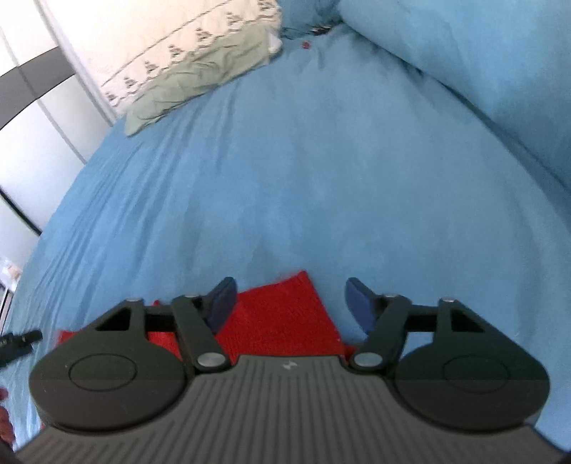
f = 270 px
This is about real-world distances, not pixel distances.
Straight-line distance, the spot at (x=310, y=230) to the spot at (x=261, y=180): 10.9 cm.
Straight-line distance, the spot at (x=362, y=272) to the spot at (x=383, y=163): 13.0 cm.
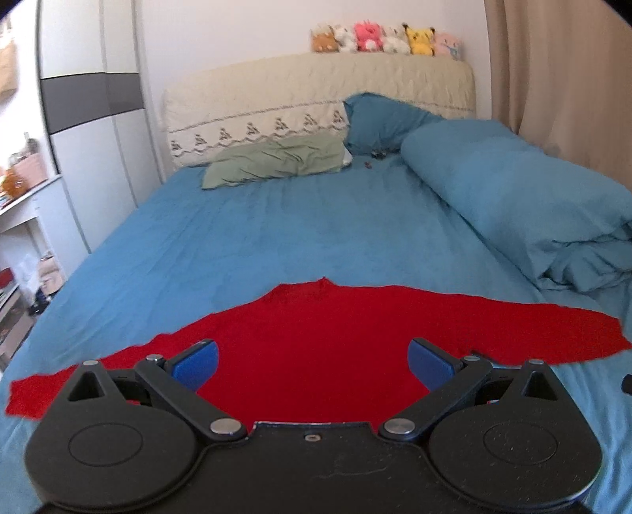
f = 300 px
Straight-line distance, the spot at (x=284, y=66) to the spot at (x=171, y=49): 73.3 cm.
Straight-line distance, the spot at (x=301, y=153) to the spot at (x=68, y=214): 99.7 cm.
